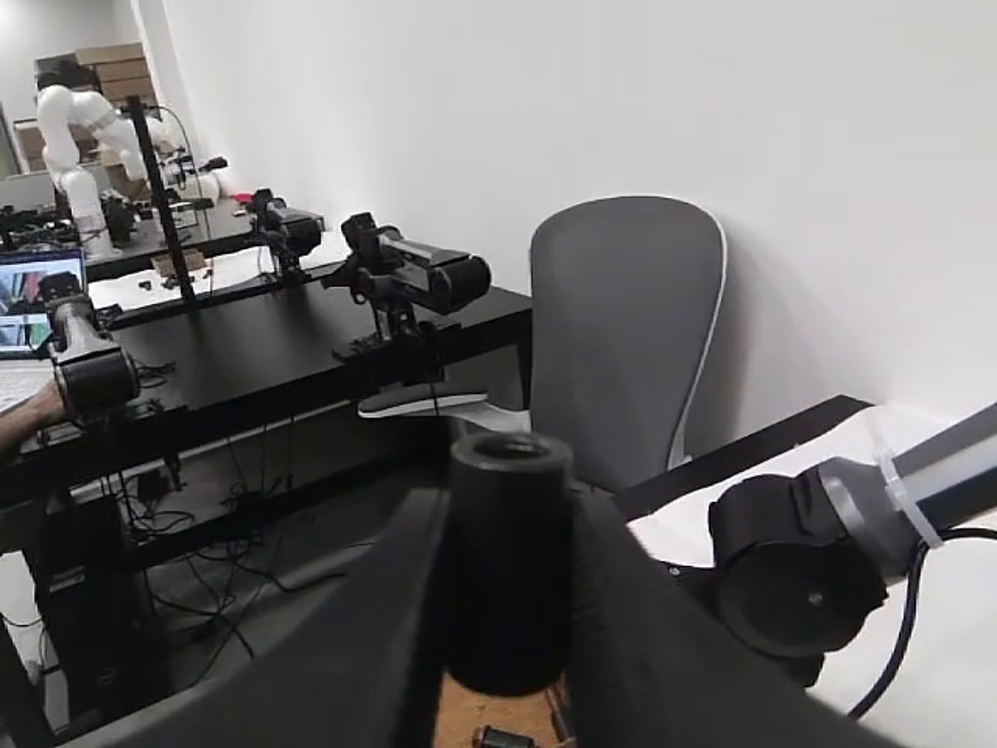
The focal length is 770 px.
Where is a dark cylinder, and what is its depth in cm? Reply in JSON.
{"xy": [510, 507], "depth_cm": 10.1}
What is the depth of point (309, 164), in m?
2.79
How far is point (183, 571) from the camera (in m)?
2.20
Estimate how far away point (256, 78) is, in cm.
304.5
